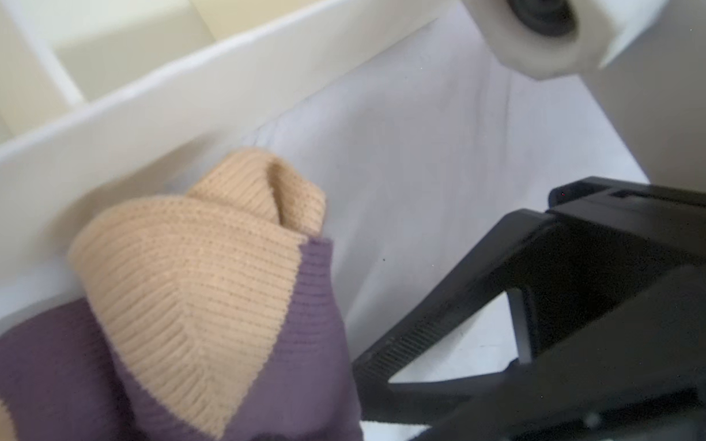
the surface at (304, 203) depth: 3.3 in
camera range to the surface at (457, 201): 8.0 in
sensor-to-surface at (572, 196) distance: 6.1 in
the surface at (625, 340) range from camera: 3.4 in
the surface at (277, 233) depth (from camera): 3.1 in
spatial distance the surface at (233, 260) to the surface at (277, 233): 0.4 in
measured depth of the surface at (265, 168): 3.2 in
